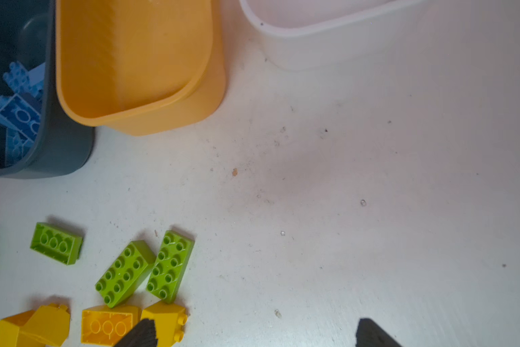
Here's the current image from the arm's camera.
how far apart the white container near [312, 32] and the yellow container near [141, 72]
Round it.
21 centimetres

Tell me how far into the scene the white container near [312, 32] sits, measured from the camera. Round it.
16 centimetres

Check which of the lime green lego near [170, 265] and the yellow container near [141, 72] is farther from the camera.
The yellow container

